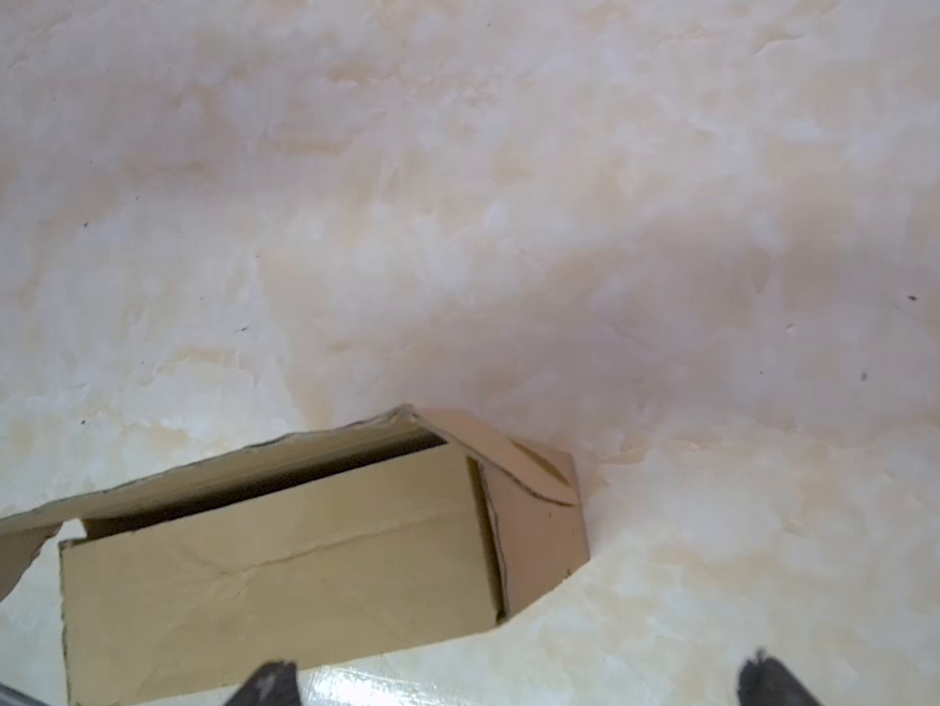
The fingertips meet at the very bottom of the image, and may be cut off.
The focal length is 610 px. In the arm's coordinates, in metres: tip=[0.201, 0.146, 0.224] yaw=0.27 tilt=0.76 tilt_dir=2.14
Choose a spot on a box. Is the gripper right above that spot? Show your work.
Box: at (375, 536)
Where the gripper would land: (638, 578)
Error right in the picture ≈ -0.061 m
Error up in the picture ≈ 0.020 m
Picture right, in the arm's axes = (cos(yaw), sin(yaw)) = (cos(0.27), sin(0.27)) = (0.964, 0.267)
Picture up, in the arm's axes = (-sin(yaw), cos(yaw)) = (-0.267, 0.964)
Move = error right * picture right + error up * picture up = -0.061 * (0.964, 0.267) + 0.020 * (-0.267, 0.964) = (-0.064, 0.003) m
Target = tip + move = (0.201, 0.146) + (-0.064, 0.003) = (0.137, 0.149) m
Distance to move = sqrt((-0.064)^2 + 0.003^2) = 0.064 m
Lined up (within 0.02 m)? 0.064 >= 0.02, so no
